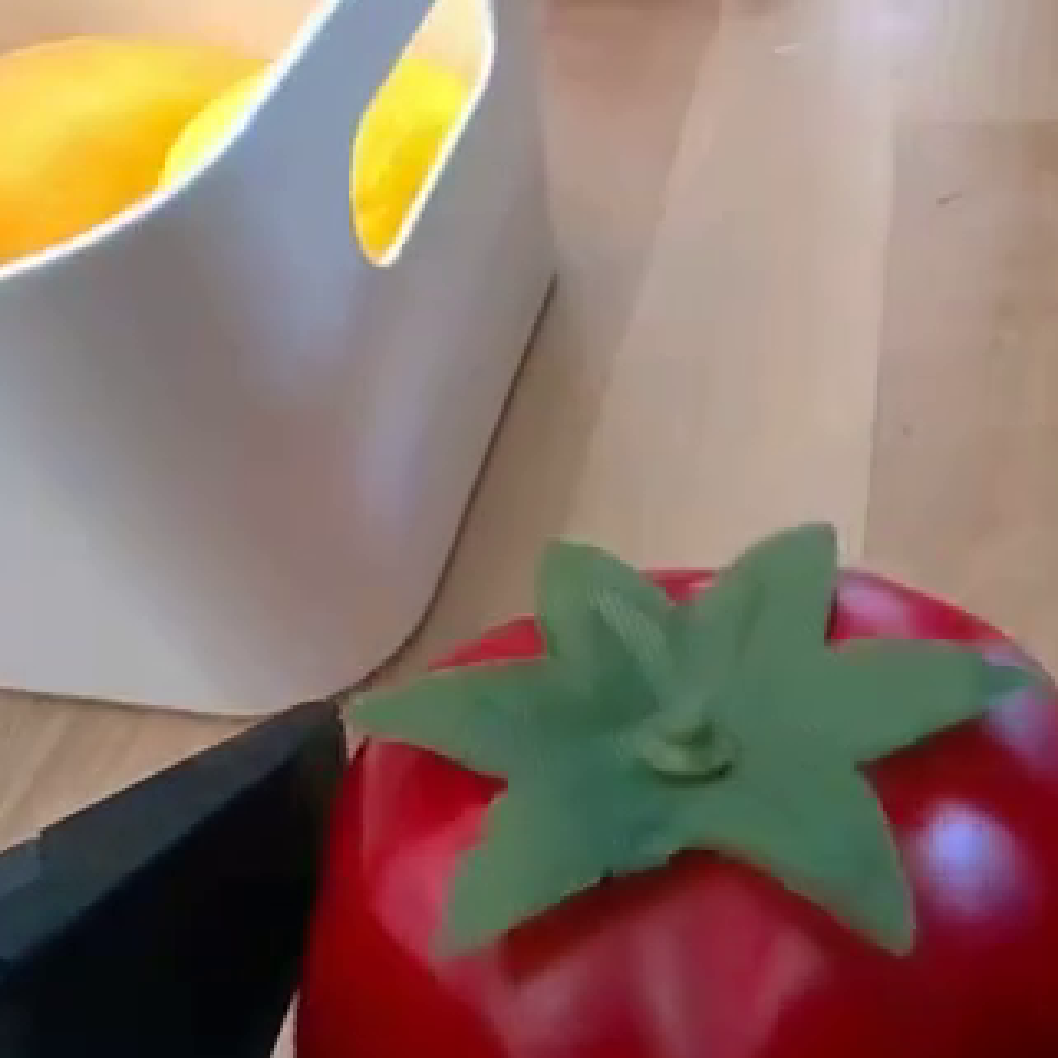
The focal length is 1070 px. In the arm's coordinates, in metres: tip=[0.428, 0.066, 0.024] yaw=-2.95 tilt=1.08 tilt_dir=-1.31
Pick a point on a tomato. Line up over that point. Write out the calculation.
Tomato: pixel (683, 1029)
Where the gripper would land: (720, 770)
Offset right in the image ≈ -0.002 m
Offset up in the image ≈ -0.036 m
Image right, in the arm's axes = (cos(yaw), sin(yaw)) = (cos(-2.95), sin(-2.95)) = (-0.982, -0.190)
Image up, in the arm's axes = (-sin(yaw), cos(yaw)) = (0.190, -0.982)
Move = offset right × image right + offset up × image up = -0.002 × (-0.982, -0.190) + (-0.036) × (0.190, -0.982) = (-0.005, 0.036) m
Goal = tip + move = (0.428, 0.066) + (-0.005, 0.036) = (0.423, 0.102) m
Length of the move = √((-0.005)² + 0.036²) = 0.036 m
Already lined up (within 0.02 m)? 0.036 ≥ 0.02, so no
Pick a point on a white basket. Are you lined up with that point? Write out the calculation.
White basket: pixel (146, 525)
Where the gripper would land: (720, 770)
Offset right in the image ≈ -0.061 m
Offset up in the image ≈ 0.025 m
Image right, in the arm's axes = (cos(yaw), sin(yaw)) = (cos(-2.95), sin(-2.95)) = (-0.982, -0.190)
Image up, in the arm's axes = (-sin(yaw), cos(yaw)) = (0.190, -0.982)
Move = offset right × image right + offset up × image up = -0.061 × (-0.982, -0.190) + 0.025 × (0.190, -0.982) = (0.065, -0.013) m
Goal = tip + move = (0.428, 0.066) + (0.065, -0.013) = (0.493, 0.053) m
Length of the move = √(0.065² + (-0.013)²) = 0.066 m
Lined up (within 0.02 m)? 0.066 ≥ 0.02, so no
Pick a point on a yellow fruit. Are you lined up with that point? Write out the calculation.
Yellow fruit: pixel (67, 113)
Where the gripper would land: (720, 770)
Offset right in the image ≈ -0.100 m
Offset up in the image ≈ 0.117 m
Image right, in the arm's axes = (cos(yaw), sin(yaw)) = (cos(-2.95), sin(-2.95)) = (-0.982, -0.190)
Image up, in the arm's axes = (-sin(yaw), cos(yaw)) = (0.190, -0.982)
Move = offset right × image right + offset up × image up = -0.100 × (-0.982, -0.190) + 0.117 × (0.190, -0.982) = (0.120, -0.096) m
Goal = tip + move = (0.428, 0.066) + (0.120, -0.096) = (0.548, -0.030) m
Length of the move = √(0.120² + (-0.096)²) = 0.154 m
Lined up (within 0.02 m)? 0.154 ≥ 0.02, so no
